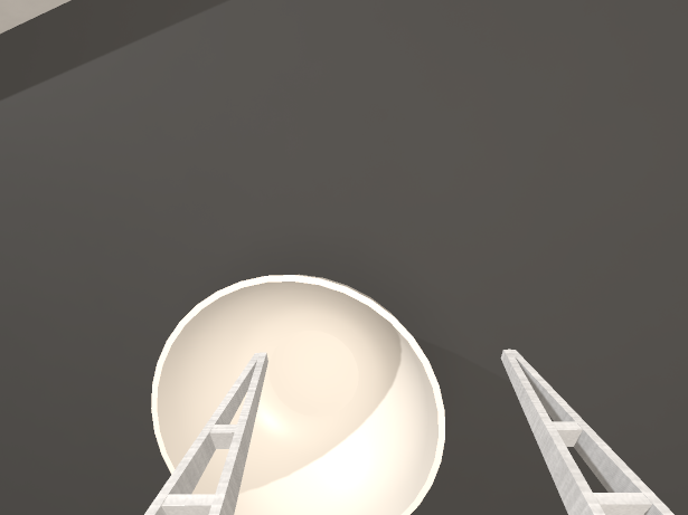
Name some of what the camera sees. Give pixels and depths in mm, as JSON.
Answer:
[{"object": "bowl", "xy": [317, 404], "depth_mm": 219}]

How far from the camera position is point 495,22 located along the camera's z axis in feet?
0.604

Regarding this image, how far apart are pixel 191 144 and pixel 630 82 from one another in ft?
0.775

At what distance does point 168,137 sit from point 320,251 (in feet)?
0.368

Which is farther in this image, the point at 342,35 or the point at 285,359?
the point at 285,359

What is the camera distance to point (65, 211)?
0.741 ft

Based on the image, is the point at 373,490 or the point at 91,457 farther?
the point at 91,457

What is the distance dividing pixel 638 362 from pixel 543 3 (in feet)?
0.645

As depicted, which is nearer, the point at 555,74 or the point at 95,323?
the point at 555,74

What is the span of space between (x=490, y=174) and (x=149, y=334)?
0.228 m

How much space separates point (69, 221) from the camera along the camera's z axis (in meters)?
0.226

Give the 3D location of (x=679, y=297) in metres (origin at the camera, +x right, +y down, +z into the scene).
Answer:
(0.179, 0.022, 0.191)

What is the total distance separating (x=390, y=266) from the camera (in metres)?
0.207

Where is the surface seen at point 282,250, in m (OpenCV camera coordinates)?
(-0.037, -0.004, 0.213)

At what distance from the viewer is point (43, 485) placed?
10.07 inches

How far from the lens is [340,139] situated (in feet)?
0.658

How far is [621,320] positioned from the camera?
19.6cm

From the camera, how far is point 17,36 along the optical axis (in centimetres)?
21.5
